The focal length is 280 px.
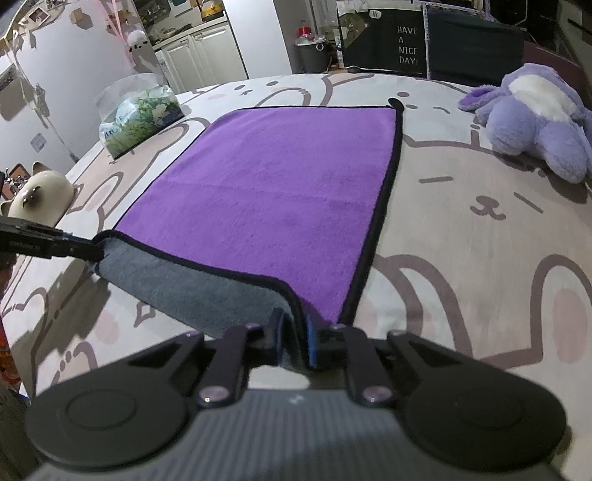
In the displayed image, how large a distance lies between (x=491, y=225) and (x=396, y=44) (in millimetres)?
1922

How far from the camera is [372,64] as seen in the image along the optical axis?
161.5 cm

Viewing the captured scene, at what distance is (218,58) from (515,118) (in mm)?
2533

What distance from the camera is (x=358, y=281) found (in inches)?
7.36

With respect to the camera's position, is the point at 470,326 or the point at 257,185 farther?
the point at 257,185

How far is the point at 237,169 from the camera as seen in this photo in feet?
0.983

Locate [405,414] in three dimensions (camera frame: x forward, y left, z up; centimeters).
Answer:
(4.7, -2.3, -3.4)

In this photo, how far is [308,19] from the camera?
1.708 metres

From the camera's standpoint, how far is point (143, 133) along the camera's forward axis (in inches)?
17.99

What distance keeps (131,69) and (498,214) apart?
134.2 cm

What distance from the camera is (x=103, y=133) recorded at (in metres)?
0.412

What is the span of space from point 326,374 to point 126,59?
133.2 centimetres

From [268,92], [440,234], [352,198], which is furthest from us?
[268,92]

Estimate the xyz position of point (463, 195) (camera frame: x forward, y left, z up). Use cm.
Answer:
(21.6, -15.3, 5.1)

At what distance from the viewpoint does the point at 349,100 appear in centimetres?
36.7

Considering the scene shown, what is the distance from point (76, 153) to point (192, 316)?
3.489 ft

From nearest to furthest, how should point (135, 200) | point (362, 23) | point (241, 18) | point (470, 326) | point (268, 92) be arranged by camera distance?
point (470, 326) < point (135, 200) < point (268, 92) < point (362, 23) < point (241, 18)

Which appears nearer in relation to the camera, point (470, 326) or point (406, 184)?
point (470, 326)

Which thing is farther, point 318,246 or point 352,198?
point 352,198

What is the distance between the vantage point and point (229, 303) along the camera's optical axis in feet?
0.561

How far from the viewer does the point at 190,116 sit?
18.62 inches

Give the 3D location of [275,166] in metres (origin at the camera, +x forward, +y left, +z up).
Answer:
(0.287, 0.023, 0.091)

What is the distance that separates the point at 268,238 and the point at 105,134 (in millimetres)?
454
